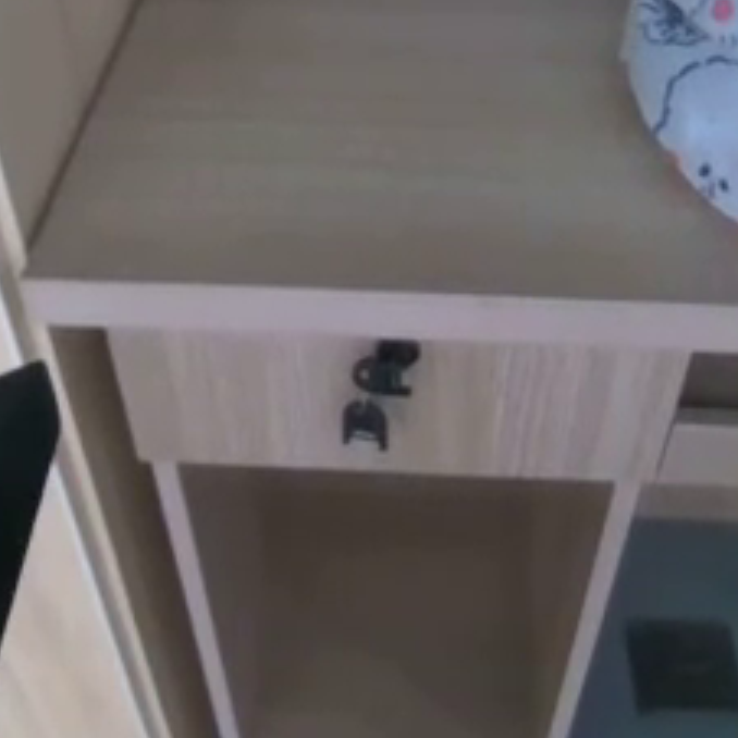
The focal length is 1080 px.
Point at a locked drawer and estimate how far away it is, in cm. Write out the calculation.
Pixel: (517, 413)
Edges: (126, 394), (667, 417)
Span in the image = sqrt((667 - 126)^2 + (417 - 394)^2) = 541 px
Actual span: about 27.0 cm
Depth = focal length * actual span / span in the image = 1080 * 27.0 / 541 = 53.9 cm
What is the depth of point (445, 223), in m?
0.503
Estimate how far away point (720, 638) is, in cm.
109.9
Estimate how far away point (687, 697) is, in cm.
106.3
